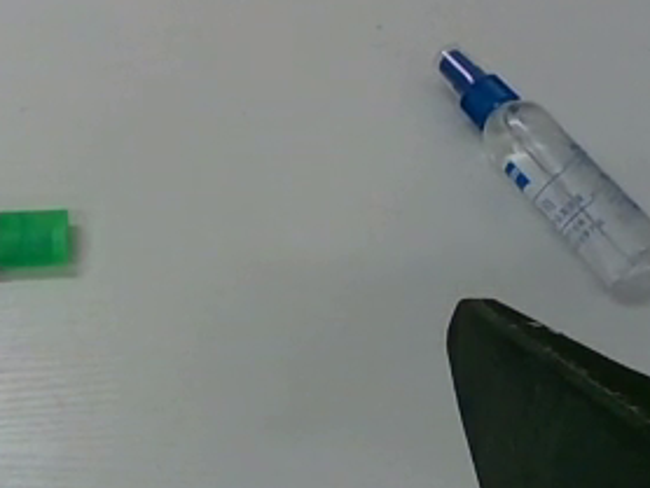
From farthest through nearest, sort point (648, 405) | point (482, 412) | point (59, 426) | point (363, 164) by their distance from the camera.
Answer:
point (363, 164), point (59, 426), point (482, 412), point (648, 405)

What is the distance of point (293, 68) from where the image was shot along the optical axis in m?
0.455

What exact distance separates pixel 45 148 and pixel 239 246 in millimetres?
104

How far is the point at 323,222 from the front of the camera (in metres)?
0.420

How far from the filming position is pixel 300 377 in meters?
0.387

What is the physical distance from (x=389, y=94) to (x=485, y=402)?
0.331 meters

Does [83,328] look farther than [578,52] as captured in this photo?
No

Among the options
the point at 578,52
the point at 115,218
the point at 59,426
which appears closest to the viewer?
the point at 59,426

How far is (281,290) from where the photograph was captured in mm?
403

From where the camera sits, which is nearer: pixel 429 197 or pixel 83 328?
pixel 83 328

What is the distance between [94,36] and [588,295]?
262mm

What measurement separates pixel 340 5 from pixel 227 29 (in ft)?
0.197

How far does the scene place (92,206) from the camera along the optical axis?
409 mm

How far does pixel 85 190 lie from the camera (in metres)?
0.413

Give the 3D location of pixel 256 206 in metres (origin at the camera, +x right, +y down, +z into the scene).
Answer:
(-0.032, -0.017, 0.419)

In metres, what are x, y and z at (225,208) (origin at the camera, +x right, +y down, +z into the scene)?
(-0.045, -0.016, 0.417)

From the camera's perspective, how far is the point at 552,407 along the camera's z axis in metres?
0.114

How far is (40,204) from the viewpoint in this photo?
406mm

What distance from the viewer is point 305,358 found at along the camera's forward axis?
0.390 meters

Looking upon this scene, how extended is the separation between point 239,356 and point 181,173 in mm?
92

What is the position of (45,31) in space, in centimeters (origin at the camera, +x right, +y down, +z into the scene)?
(-14.2, -10.8, 44.9)

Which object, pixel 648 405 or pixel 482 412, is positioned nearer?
pixel 648 405

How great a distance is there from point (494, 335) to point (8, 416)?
0.921 ft
